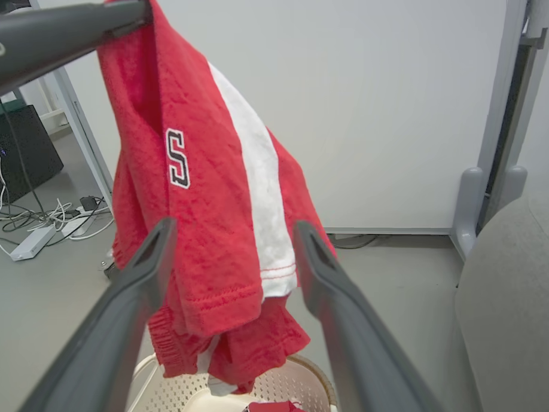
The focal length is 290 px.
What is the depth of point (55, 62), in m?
0.109
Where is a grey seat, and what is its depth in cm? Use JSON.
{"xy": [543, 311], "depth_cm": 26.6}
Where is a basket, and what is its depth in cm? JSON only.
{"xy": [298, 382], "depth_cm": 44.3}
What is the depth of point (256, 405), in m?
0.421
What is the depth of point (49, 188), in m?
1.835
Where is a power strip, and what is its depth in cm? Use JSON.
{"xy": [36, 239], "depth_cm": 117.5}
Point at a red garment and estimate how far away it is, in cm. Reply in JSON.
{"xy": [215, 197], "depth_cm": 13.6}
